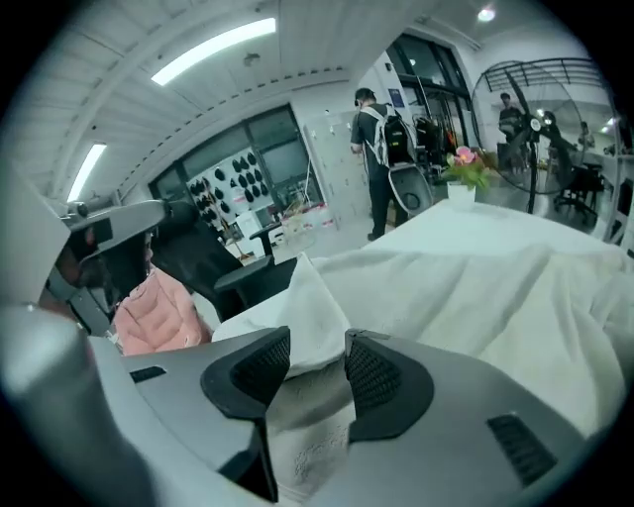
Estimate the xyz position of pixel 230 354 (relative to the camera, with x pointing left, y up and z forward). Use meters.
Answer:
(0.045, -0.051, 0.063)

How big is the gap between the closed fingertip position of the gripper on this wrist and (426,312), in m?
0.132

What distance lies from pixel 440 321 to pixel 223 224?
3.518 m

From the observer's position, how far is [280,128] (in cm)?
231.3

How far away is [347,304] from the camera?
190mm

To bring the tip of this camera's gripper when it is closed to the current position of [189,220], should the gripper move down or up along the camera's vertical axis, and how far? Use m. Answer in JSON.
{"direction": "up", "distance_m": 0.256}

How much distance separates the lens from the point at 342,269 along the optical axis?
0.799 feet

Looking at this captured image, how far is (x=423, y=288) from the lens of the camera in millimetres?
166

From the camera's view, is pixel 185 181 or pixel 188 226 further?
pixel 185 181

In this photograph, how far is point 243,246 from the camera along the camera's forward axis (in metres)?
2.744

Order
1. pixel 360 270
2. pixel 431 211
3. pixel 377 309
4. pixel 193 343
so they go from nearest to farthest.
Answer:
pixel 377 309 → pixel 360 270 → pixel 431 211 → pixel 193 343

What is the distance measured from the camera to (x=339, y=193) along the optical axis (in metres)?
2.345

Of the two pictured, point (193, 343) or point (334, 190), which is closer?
point (193, 343)

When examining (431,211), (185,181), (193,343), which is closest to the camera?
(431,211)

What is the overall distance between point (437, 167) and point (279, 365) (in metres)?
4.305

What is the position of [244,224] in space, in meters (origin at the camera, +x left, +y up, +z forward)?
(1.261, 0.550, 2.381)

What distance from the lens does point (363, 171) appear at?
87.58 inches

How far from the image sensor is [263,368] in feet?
0.244

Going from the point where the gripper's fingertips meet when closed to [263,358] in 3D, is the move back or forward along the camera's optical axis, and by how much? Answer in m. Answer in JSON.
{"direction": "back", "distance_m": 0.032}

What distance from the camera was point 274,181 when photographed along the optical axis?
271.6cm

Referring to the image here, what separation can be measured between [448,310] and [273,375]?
7.06 inches

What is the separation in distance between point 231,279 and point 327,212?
2151 millimetres

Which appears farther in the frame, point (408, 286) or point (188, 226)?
point (188, 226)

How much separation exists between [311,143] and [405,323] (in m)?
2.626

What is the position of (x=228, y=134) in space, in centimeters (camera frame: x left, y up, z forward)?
(174.7, 238.8, 217.8)

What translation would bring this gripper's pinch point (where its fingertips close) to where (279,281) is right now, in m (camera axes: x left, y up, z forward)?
(0.221, -0.099, 0.767)

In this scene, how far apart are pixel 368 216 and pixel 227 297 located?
2509mm
